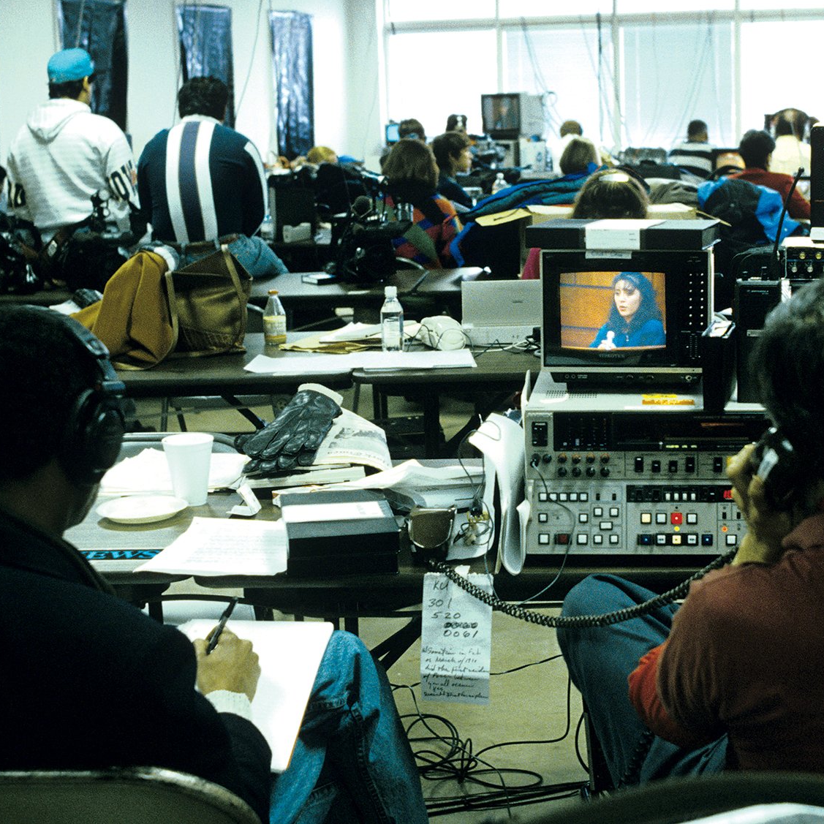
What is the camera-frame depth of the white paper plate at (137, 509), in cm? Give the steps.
Edge pixels: (96, 509), (188, 505)
Actual size across the line of sight ≈ 17.2 cm
Size in pixels = sqrt((188 - 96)^2 + (509 - 505)^2) = 92 px
Focal length ≈ 1240 px
Depth = focal length * actual size / size in pixels = 1240 * 17.2 / 92 = 231.8 cm
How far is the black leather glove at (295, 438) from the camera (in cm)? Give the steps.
Edge pixels: (245, 472), (337, 403)
Actual size across the line of sight ≈ 24.4 cm
Size in pixels = sqrt((337 - 245)^2 + (472 - 403)^2) = 115 px
Depth = focal length * actual size / size in pixels = 1240 * 24.4 / 115 = 263.1 cm
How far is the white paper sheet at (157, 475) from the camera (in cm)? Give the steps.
Edge pixels: (106, 473), (243, 467)
Actual size across the line of sight ≈ 28.1 cm
Size in pixels = sqrt((243 - 106)^2 + (473 - 467)^2) = 137 px
Depth = focal length * actual size / size in pixels = 1240 * 28.1 / 137 = 254.3 cm
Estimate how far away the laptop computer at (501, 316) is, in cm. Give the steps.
Edge pixels: (461, 312), (542, 312)
Actual size across the line of sight ≈ 25.2 cm
Size in pixels = 542 - 461 = 81 px
Depth = focal length * actual size / size in pixels = 1240 * 25.2 / 81 = 385.8 cm
